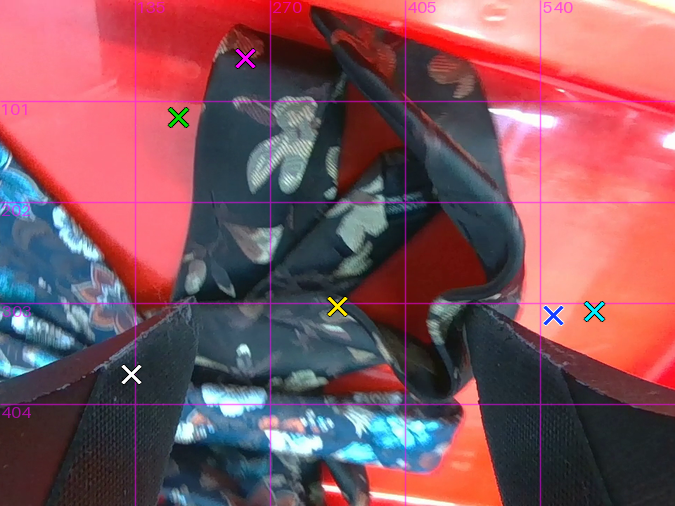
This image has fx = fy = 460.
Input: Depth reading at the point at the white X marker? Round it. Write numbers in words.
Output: Four inches
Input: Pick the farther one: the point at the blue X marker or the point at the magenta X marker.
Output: The point at the blue X marker
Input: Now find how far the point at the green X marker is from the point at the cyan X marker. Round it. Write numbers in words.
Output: Eight inches
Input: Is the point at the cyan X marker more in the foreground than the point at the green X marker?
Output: No
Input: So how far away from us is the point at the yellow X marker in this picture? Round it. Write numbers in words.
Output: Seven inches
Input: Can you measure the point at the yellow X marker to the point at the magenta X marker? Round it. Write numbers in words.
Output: Three inches
